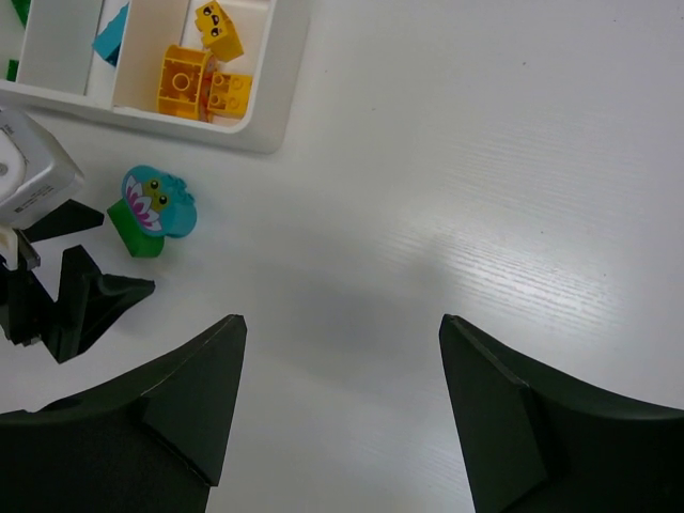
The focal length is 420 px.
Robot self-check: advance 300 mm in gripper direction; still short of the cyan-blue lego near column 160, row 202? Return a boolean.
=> False
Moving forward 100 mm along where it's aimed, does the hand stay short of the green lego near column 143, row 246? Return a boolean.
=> True
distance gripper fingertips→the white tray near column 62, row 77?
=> ~370 mm
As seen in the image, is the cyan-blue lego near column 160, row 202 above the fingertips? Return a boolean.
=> True
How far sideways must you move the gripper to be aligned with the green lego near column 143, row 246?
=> 169 mm to the left
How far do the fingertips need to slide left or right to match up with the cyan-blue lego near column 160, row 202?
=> 152 mm to the left
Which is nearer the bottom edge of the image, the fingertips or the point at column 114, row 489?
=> The point at column 114, row 489
